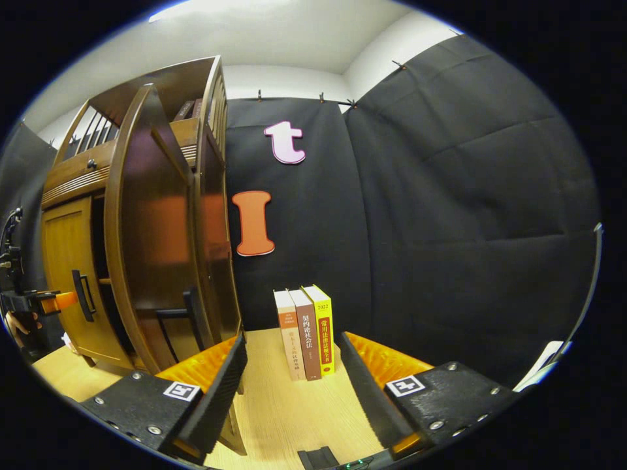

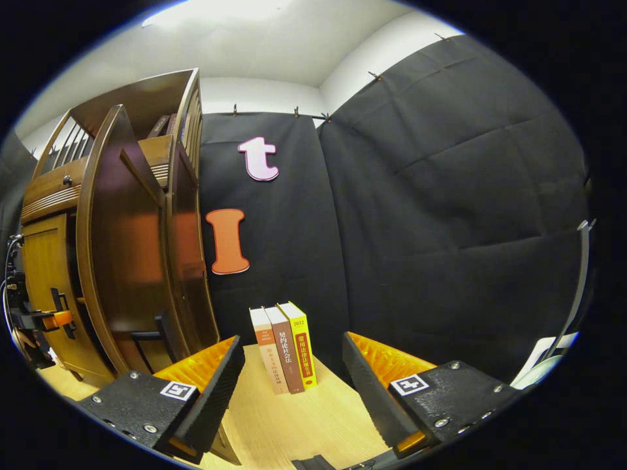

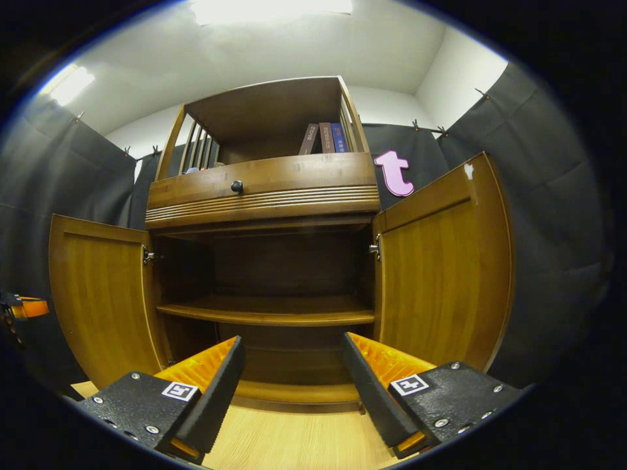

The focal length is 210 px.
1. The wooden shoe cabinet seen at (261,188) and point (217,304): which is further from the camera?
I think point (217,304).
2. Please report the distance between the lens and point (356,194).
Estimated at 39.9cm.
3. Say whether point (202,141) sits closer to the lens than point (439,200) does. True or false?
false
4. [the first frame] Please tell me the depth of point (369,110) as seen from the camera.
Point (369,110) sits about 99.9cm away.
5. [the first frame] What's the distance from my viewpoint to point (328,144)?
About 105.8cm.
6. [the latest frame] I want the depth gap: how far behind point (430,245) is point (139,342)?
Approximately 8.1cm.
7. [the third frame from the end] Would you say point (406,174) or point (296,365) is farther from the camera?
Point (406,174) is the farther one.
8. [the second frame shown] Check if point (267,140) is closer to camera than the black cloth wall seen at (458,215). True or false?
false
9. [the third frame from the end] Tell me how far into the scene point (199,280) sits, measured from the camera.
Around 34.4cm.
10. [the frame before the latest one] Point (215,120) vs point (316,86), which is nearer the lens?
Pretty sure it's point (215,120).
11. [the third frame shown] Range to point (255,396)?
About 43.9cm.
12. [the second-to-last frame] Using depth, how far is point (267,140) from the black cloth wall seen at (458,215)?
Looks like 102.4cm.
